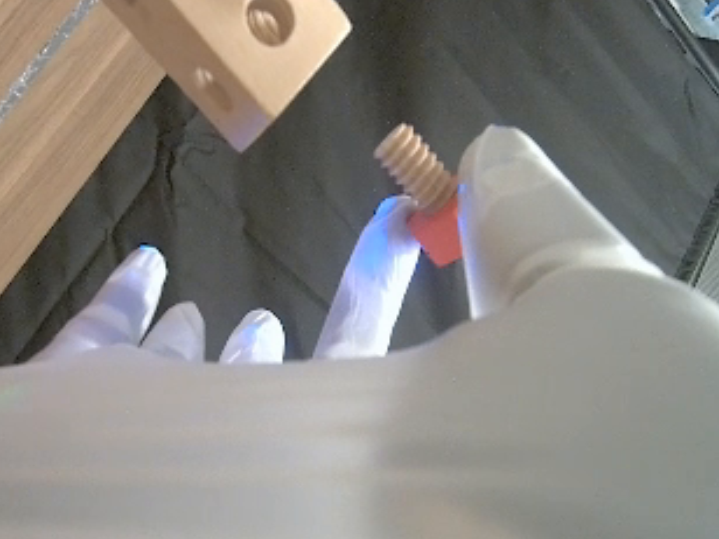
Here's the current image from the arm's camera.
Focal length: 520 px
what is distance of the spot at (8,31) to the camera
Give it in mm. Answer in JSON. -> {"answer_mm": 274}
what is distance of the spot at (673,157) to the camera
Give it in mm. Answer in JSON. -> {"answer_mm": 977}
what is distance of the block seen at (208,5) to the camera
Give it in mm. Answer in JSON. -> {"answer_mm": 107}
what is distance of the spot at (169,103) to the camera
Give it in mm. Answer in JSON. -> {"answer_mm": 620}
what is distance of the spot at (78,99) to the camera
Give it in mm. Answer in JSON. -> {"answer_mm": 415}
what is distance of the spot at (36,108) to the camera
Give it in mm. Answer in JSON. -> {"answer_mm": 355}
